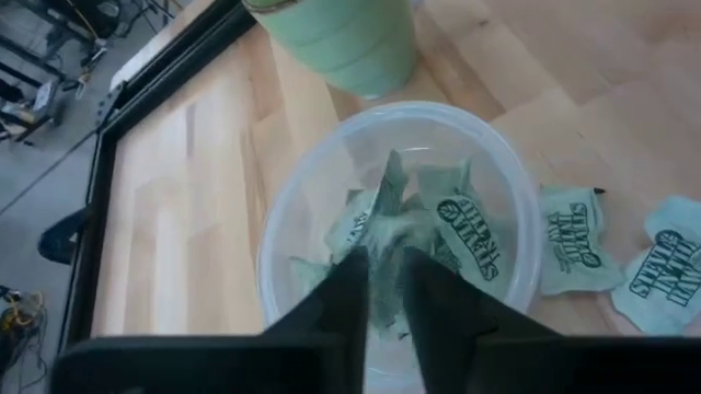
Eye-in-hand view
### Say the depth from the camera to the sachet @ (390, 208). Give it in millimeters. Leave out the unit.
135

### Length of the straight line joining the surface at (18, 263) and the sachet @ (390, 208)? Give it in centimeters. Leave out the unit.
333.3

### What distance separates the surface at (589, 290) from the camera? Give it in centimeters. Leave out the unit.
14.8

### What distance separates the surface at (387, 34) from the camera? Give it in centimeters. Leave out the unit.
21.2

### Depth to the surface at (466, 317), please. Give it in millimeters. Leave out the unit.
64

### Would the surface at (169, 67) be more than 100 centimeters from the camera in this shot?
no

